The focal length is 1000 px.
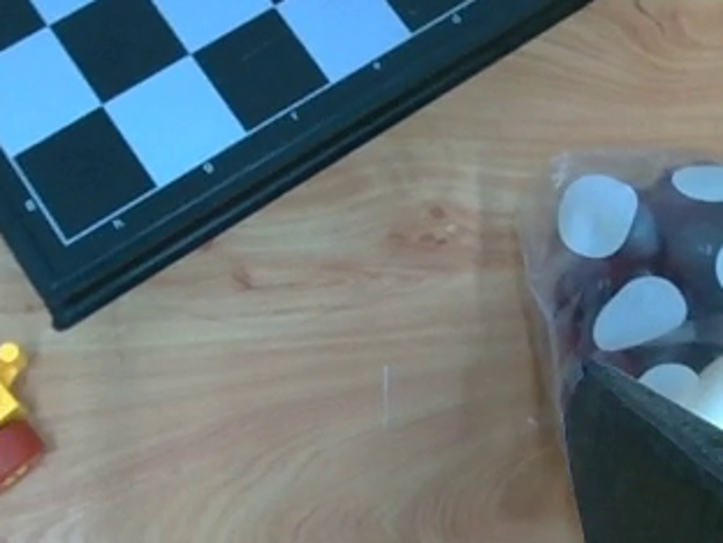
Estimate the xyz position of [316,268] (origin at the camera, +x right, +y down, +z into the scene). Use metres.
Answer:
(-0.018, -0.001, 0.370)

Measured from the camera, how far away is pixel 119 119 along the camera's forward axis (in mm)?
334

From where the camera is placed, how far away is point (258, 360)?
35.8cm

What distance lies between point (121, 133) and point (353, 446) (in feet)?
0.44

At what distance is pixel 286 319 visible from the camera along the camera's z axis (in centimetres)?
36.3

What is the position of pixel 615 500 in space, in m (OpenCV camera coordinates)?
(0.032, 0.029, 0.130)

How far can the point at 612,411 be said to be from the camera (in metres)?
0.13

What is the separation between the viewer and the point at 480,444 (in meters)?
0.36

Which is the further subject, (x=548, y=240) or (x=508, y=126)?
(x=508, y=126)

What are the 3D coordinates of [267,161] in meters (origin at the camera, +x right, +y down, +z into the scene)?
(-0.033, -0.037, 0.336)

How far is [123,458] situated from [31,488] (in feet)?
0.11

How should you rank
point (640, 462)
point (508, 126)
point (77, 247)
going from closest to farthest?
point (640, 462) < point (77, 247) < point (508, 126)

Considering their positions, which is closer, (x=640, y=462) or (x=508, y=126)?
(x=640, y=462)

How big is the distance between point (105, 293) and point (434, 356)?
12.1 centimetres

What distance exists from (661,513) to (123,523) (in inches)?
10.03

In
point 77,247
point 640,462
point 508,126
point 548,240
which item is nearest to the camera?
point 640,462

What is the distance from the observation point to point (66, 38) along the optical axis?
0.34 metres

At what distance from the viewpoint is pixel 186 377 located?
35.2 centimetres

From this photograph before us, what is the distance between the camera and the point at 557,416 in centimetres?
36.9

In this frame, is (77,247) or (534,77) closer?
(77,247)

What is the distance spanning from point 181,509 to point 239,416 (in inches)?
1.47

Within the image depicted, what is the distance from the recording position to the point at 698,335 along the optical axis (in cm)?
28.8

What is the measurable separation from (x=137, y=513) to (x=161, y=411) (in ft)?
0.12
